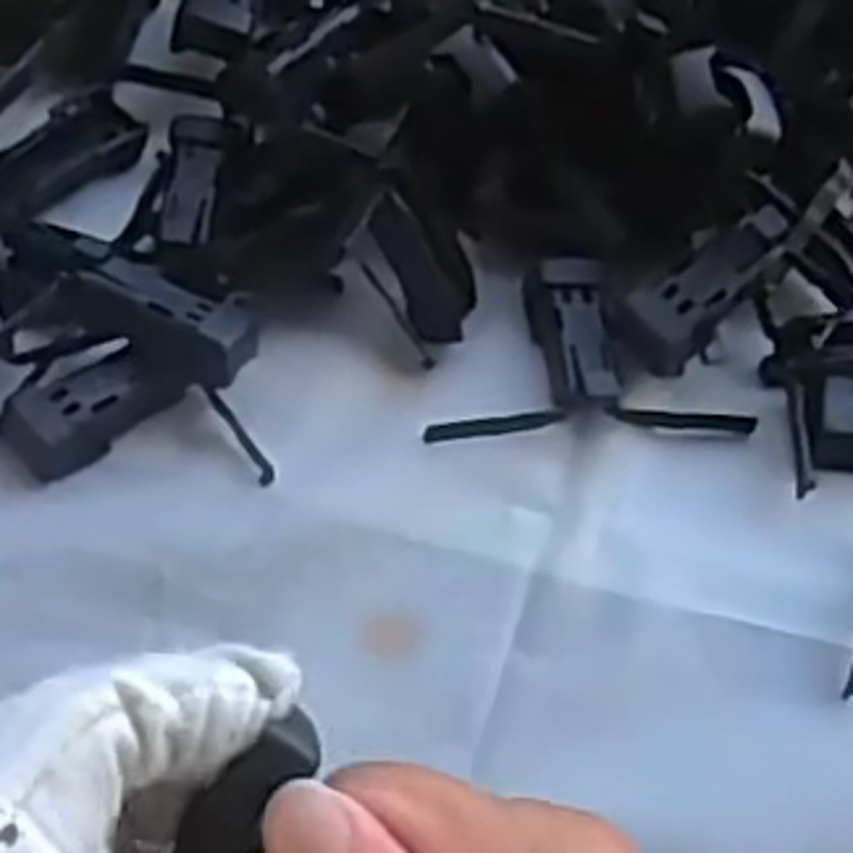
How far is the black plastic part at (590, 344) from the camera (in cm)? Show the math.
Edges: (424, 430), (757, 426)
Actual size ≈ 8.6 cm
Apparent size = √((757 - 424)² + (430 - 426)²) = 333 px
Focal length ≈ 1550 px
Distance from the camera = focal length × actual size / apparent size = 1550 × 8.6 / 333 = 40.0 cm
